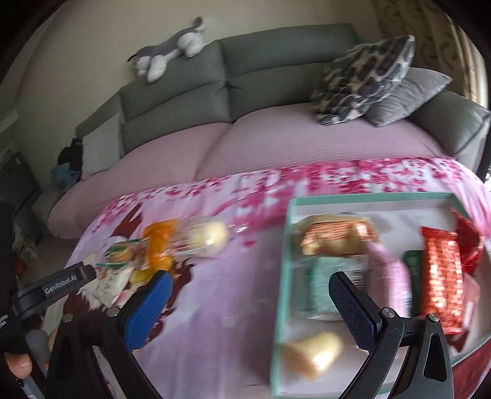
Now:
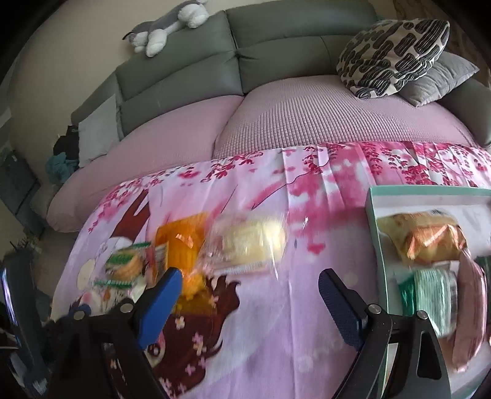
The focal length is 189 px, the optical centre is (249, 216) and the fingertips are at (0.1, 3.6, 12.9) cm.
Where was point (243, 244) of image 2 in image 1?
[193, 235]
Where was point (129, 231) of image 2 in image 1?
[125, 232]
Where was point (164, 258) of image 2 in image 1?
[147, 245]
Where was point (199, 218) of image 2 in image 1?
[174, 221]
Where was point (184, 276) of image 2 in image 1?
[158, 256]
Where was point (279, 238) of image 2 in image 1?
[218, 233]
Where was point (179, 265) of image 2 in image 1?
[157, 250]
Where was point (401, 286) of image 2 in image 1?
[307, 270]
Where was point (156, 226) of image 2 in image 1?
[145, 226]
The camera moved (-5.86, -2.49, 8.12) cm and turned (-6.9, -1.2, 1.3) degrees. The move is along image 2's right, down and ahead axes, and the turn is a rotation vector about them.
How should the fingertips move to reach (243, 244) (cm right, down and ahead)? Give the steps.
Match in image 1: (193, 235)
Lens distortion: small
Without the rotation = (193, 235) rotated by (6.9, 1.2, -1.3) degrees = (198, 213)
Disparity in x = 198 − 243 = -45 px
Pixels from centre = 198 − 249 = -51 px
Depth = (focal length × move right − pixels from centre × move ahead) / disparity = (189 × (-5.86) − (-51) × 8.12) / (-45) = (-1107.54 − (-414.12)) / (-45) = -693.42 / (-45) = 15.4 cm
Right of the camera = (x − centre x) × depth / focal length = (243 − 249) × 15.4 / 189 = -0.5 cm
Down from the camera = (y − centre y) × depth / focal length = (244 − 216) × 15.4 / 189 = 2.3 cm
From the fingertips = (right, down, depth) − fingertips = (-0.5, 2.3, 15.4) − (0.1, 3.6, 12.9) = (-0.6, -1.3, 2.5) cm
Between the fingers? no
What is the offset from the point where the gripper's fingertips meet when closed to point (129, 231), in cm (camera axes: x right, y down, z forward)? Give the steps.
Match in image 1: (125, 232)
Lens distortion: too large to triangulate
Depth ≈ 25.4 cm
Right of the camera ≈ -18.7 cm
Down from the camera ≈ 2.3 cm
From the fingertips = (right, down, depth) − fingertips = (-18.7, 2.3, 25.4) − (0.1, 3.6, 12.9) = (-18.8, -1.3, 12.5) cm
Between the fingers? no
